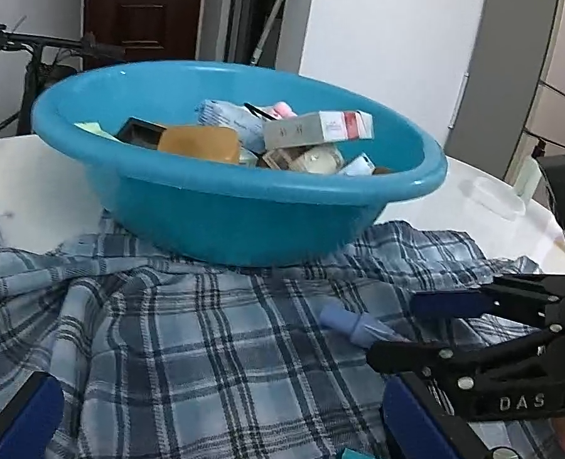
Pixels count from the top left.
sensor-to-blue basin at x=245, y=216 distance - 22 centimeters
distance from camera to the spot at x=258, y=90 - 46 centimeters
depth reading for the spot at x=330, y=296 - 28 centimeters
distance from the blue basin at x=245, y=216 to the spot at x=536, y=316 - 19 centimeters
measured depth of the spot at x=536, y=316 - 19 centimeters
